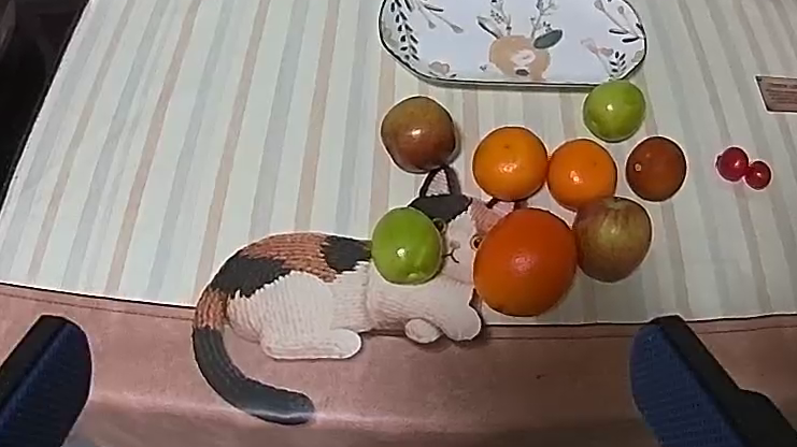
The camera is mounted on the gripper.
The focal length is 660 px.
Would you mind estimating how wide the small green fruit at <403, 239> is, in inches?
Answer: 2.2
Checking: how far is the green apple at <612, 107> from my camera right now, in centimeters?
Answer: 56.4
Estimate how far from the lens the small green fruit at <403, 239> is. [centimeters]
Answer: 50.0
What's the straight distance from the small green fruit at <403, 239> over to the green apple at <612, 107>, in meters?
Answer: 0.229
